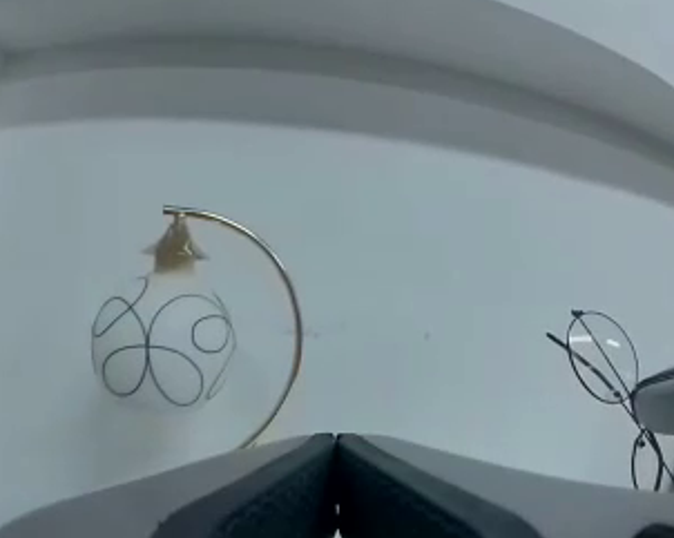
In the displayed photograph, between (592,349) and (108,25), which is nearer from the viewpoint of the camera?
(108,25)

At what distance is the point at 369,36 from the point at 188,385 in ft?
1.689

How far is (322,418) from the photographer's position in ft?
1.388

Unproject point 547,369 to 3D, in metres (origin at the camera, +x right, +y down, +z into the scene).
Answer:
(0.343, 0.163, 0.483)

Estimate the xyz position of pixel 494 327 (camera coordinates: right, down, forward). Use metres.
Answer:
(0.236, 0.087, 0.474)

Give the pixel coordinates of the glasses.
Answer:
(601, 353)

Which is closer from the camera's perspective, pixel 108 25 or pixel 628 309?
pixel 108 25

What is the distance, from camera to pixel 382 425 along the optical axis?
0.433m

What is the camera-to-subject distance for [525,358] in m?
0.478

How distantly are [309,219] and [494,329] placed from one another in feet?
1.038

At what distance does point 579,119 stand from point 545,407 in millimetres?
544

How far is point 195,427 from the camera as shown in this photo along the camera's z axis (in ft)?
1.302

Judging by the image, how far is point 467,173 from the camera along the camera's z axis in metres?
0.493

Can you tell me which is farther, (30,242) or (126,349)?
(30,242)

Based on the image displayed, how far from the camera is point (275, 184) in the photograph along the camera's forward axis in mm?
447

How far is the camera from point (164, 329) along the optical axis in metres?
0.237

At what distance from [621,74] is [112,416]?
37.13 inches

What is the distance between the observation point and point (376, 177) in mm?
469
